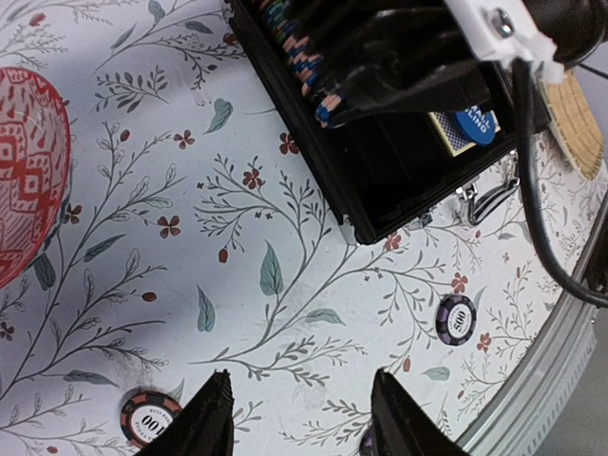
Robot, is the red patterned bowl @ x=47, y=128 under 360 mm from your finger tips? (yes/no)

yes

